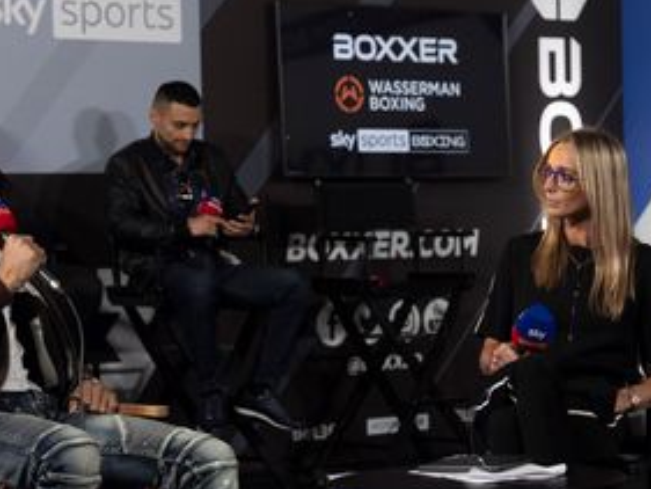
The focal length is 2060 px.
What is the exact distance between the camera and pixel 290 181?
8.37 m

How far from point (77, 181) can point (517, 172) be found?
2.18 meters

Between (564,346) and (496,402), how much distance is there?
0.20m

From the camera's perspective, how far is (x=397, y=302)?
874 centimetres

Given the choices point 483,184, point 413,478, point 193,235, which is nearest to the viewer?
point 413,478

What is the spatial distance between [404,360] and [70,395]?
3.83 m

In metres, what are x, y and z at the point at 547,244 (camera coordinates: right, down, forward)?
(0.50, 0.00, 4.67)

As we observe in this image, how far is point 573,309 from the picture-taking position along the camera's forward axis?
4627 mm

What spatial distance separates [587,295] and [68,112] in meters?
3.59

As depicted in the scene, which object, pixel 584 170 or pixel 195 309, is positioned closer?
pixel 584 170

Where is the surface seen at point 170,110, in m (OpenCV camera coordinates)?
(-0.55, -0.48, 7.45)

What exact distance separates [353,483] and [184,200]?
3630 millimetres

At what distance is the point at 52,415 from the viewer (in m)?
4.37

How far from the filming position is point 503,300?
4722 mm

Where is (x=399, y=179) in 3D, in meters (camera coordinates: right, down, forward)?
(0.31, -0.27, 8.58)

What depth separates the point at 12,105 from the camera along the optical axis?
25.1ft

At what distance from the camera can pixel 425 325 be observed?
869cm

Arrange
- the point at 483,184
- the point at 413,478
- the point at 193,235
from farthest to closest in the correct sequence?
the point at 483,184 > the point at 193,235 > the point at 413,478

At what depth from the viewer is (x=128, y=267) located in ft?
24.7

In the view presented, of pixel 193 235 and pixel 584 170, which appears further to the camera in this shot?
pixel 193 235

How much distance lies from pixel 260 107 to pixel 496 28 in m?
1.24

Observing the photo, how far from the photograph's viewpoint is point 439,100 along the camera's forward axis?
28.7 ft

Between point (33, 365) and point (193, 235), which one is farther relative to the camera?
point (193, 235)
